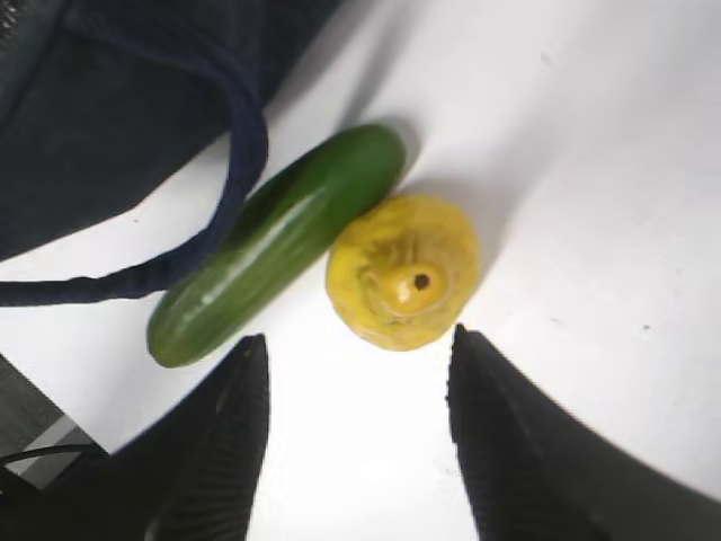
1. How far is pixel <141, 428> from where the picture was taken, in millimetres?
~353 mm
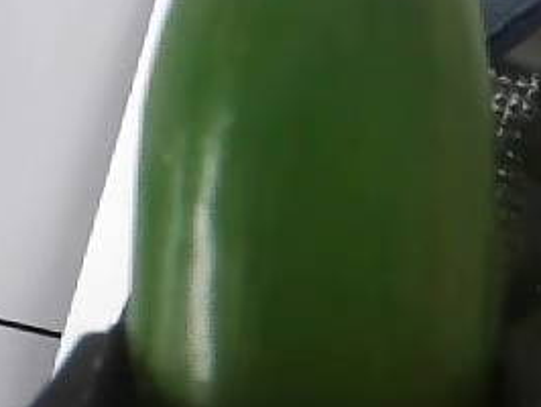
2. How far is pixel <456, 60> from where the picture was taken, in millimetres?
~101 mm
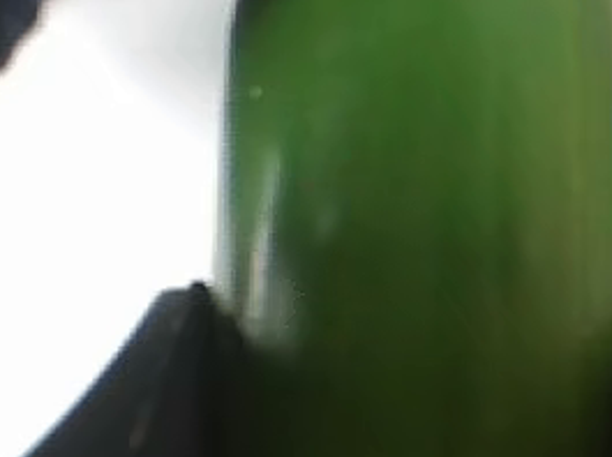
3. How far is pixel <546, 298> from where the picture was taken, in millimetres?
~94 mm
